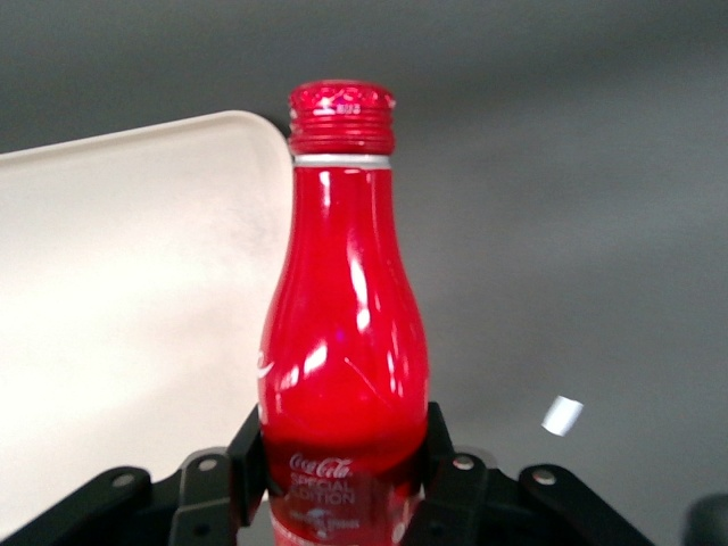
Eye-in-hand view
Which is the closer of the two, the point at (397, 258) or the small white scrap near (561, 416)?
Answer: the point at (397, 258)
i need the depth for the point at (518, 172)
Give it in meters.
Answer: 0.296 meters
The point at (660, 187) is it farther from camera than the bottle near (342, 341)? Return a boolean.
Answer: true
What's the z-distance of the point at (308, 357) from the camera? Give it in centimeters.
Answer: 11.1 centimeters
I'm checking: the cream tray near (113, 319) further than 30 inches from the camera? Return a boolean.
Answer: false
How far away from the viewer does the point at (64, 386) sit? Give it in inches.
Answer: 11.9 inches
